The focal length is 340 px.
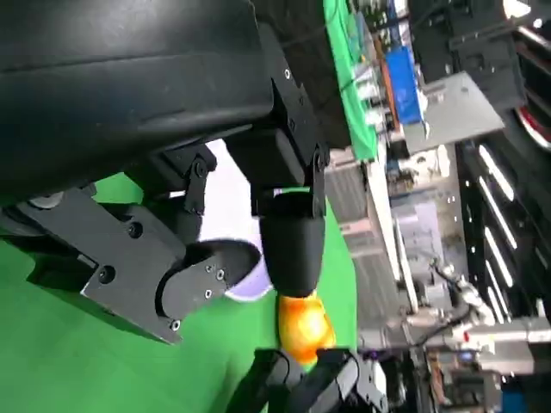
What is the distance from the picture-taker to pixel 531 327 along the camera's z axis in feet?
6.695

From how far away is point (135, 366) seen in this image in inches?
7.21

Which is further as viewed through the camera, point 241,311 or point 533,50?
point 533,50

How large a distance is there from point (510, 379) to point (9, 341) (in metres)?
5.569

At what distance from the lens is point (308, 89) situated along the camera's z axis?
3.352 feet

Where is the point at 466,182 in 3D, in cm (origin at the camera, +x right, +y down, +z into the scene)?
(301.8, -40.7, 547.1)

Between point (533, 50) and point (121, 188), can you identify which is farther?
point (533, 50)

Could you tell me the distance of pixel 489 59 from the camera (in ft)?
6.934

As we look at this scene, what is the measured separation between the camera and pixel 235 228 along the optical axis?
0.324 m

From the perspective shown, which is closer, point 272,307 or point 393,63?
point 272,307

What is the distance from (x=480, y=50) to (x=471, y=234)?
3.957 metres

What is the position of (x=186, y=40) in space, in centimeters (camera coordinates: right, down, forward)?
(-2.0, -3.6, 7.3)

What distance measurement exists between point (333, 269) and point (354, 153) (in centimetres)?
59.5

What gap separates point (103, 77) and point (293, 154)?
83mm

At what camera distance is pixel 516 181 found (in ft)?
15.652

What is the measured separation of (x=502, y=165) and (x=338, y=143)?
16.434 feet

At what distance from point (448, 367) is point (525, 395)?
93.69 inches

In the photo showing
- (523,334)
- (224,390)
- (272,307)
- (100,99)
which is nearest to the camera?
(100,99)

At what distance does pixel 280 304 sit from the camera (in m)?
0.377

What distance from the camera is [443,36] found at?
2208 millimetres

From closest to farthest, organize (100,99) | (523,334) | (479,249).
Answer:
(100,99)
(523,334)
(479,249)

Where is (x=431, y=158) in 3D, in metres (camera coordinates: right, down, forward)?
(2.638, -0.858, 5.886)

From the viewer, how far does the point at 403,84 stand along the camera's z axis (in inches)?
43.18
